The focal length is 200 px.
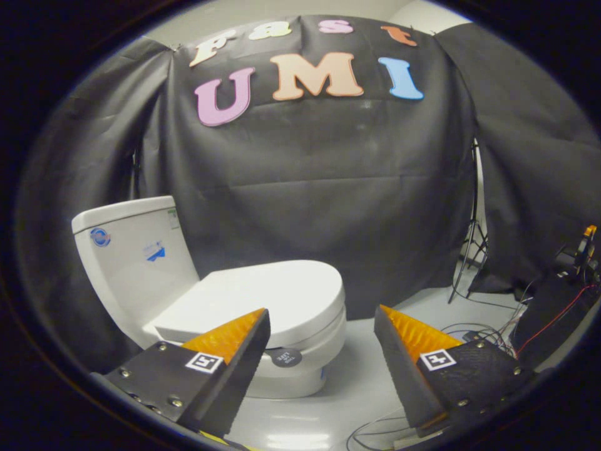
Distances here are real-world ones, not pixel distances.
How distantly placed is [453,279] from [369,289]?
1.873 ft

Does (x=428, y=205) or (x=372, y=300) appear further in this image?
(x=372, y=300)

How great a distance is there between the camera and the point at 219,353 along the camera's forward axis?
3.06 inches

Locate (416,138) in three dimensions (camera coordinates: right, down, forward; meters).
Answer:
(0.432, -0.393, 0.632)

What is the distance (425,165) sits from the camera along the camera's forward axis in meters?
0.648

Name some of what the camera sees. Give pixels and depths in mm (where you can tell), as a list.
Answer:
- bowl (307,369): 231 mm
- tank (131,257)

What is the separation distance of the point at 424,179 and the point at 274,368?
80.3cm

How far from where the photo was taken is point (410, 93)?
1.946 ft

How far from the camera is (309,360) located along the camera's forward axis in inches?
9.07

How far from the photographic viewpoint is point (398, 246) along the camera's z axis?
0.743 meters

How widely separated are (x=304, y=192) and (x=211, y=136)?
50.0 cm

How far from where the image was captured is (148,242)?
0.433 m

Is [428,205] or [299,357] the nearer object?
[299,357]

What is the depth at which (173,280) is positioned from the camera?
1.633ft

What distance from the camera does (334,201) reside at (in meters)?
0.738

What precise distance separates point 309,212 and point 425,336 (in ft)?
2.253

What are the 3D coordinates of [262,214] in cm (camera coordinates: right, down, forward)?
(-14.5, -4.8, 77.5)
